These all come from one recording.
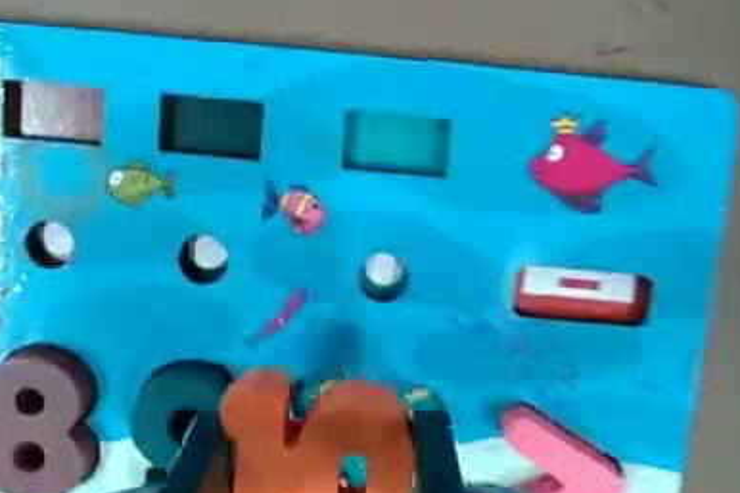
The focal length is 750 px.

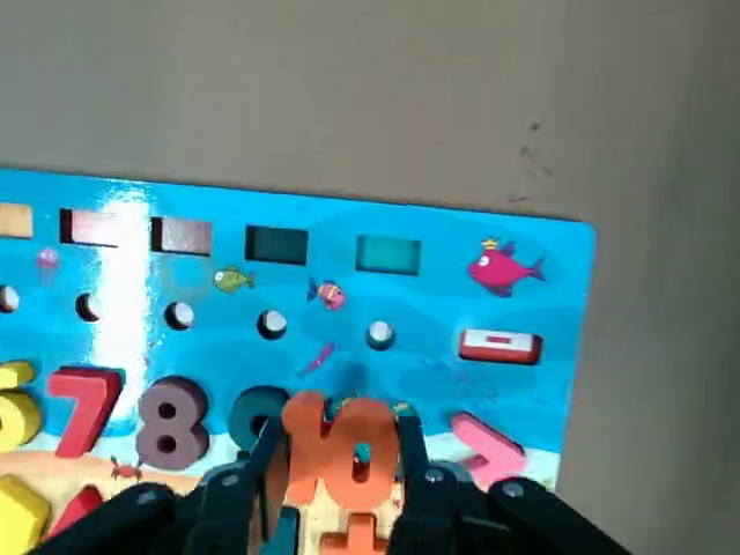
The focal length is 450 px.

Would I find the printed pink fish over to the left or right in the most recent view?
right

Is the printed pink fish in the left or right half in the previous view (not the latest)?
right

